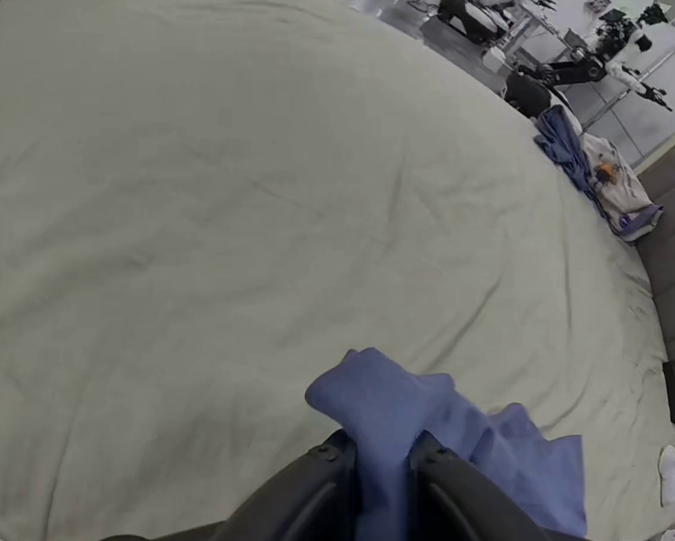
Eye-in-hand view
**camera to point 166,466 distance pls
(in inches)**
7.5 inches

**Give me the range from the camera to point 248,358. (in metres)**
0.253 metres

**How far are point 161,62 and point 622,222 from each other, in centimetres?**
117.4 centimetres

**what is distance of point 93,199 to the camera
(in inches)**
10.2 inches

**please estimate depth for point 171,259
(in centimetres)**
26.6 centimetres

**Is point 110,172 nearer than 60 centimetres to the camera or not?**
Yes

